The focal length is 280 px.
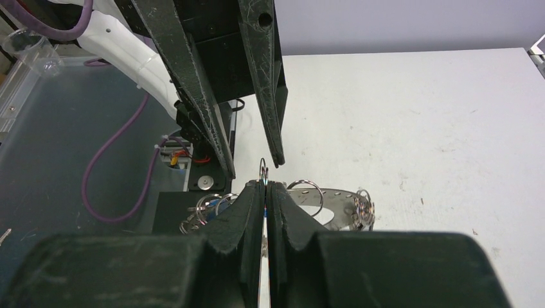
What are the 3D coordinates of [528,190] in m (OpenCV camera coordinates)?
(0.469, 0.068, 0.500)

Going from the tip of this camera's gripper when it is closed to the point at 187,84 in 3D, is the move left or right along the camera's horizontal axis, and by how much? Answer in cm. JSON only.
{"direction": "left", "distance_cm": 4.3}

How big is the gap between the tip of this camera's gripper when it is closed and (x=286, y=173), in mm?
388

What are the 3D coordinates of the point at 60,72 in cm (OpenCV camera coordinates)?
(-53.2, -20.7, 69.9)

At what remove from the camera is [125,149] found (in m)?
0.576

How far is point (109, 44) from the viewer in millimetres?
416

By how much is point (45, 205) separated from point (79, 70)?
1.194ft

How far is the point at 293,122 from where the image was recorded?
597mm

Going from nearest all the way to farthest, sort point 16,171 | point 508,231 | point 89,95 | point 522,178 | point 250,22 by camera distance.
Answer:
point 250,22, point 508,231, point 522,178, point 16,171, point 89,95

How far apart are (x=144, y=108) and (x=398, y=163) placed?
556 millimetres

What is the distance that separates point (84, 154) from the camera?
0.574 m

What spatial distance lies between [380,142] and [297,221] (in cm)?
52.0

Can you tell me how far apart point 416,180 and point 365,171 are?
0.095 m

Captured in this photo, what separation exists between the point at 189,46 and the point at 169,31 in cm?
1.3

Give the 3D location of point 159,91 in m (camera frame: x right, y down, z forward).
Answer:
(-0.177, -0.099, 0.442)

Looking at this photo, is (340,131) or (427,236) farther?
(340,131)

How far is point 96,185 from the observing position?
1.758 ft

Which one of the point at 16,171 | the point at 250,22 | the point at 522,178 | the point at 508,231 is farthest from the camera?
the point at 16,171

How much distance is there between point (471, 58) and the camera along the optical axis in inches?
26.60

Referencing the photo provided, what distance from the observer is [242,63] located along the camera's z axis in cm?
19.3

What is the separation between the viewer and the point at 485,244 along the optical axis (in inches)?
17.95

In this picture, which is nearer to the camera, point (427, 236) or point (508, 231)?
point (427, 236)

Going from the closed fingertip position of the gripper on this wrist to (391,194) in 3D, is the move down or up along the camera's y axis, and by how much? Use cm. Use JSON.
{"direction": "down", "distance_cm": 5.6}

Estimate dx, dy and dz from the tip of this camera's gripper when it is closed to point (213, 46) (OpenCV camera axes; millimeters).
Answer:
(-34, -87, 30)

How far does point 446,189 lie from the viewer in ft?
1.665

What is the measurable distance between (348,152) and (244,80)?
39.5 cm

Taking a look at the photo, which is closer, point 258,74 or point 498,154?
point 258,74
